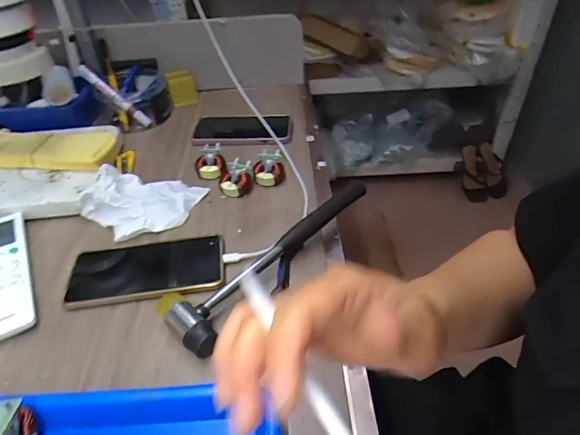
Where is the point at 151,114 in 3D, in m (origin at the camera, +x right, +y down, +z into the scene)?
(-0.234, -0.174, 0.692)

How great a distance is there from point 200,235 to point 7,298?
201mm

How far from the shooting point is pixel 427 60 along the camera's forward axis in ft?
4.654

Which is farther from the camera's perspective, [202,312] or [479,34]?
[479,34]

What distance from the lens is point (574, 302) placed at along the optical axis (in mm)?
219

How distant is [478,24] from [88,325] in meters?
1.504

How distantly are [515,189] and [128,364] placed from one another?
1602 mm

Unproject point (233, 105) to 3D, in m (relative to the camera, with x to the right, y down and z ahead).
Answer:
(-0.110, -0.217, 0.799)

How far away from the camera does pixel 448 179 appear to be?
1.657m

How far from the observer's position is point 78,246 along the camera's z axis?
48.2cm

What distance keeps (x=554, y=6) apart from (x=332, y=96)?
748 millimetres

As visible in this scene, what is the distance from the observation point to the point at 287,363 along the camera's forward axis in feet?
0.511

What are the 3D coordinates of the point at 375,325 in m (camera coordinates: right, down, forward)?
(0.038, 0.049, 0.184)

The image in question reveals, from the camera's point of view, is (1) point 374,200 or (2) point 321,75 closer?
(2) point 321,75

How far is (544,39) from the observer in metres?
1.383

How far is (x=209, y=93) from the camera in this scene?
0.777 meters

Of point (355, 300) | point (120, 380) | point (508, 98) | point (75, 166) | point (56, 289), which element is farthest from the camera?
point (508, 98)

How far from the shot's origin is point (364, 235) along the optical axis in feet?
4.686

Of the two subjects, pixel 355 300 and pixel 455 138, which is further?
pixel 455 138

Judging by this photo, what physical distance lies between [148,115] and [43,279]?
350 mm

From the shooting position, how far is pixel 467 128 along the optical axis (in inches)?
62.58

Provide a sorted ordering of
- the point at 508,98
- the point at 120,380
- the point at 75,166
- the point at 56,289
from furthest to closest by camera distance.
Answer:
the point at 508,98 > the point at 75,166 > the point at 56,289 > the point at 120,380

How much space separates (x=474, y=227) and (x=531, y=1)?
76.9cm
